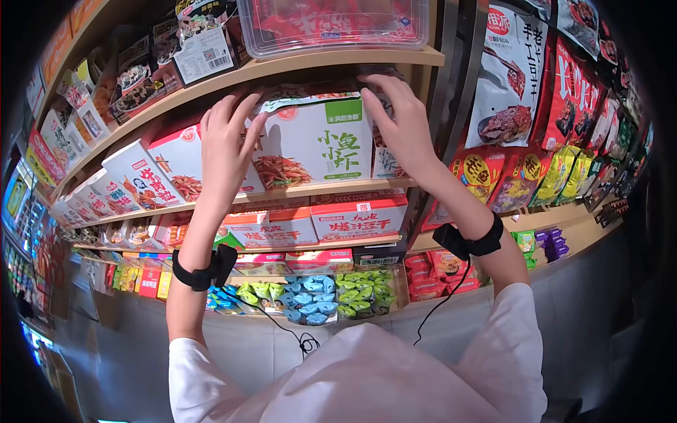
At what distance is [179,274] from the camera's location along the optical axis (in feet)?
0.754

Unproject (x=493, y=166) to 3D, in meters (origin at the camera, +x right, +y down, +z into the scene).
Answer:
(0.442, -0.128, 0.470)

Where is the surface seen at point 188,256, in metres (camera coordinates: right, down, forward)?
(-0.184, 0.056, 0.229)

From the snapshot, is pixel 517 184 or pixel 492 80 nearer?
pixel 492 80

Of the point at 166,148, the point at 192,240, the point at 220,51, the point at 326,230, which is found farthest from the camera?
the point at 326,230

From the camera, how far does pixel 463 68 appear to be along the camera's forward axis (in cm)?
24.7

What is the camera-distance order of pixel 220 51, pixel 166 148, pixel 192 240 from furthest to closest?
1. pixel 166 148
2. pixel 192 240
3. pixel 220 51

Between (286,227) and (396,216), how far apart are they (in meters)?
0.241

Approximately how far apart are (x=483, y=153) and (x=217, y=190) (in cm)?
59.5

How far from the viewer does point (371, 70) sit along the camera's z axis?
321 mm

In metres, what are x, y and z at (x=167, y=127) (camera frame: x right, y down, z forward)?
(-0.273, -0.140, 0.260)

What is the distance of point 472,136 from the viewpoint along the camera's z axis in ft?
1.141

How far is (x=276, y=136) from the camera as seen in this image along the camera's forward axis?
0.274m

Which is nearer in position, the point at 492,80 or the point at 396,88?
the point at 396,88

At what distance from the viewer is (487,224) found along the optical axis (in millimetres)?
221

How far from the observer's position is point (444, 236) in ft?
0.920

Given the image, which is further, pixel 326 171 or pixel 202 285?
pixel 326 171

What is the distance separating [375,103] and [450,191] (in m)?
0.131

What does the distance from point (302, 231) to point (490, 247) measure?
0.374 metres

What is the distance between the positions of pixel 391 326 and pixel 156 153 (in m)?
1.606

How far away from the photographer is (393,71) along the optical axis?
12.46 inches

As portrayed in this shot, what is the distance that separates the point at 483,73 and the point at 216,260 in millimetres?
550

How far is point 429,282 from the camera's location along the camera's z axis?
2.540 ft
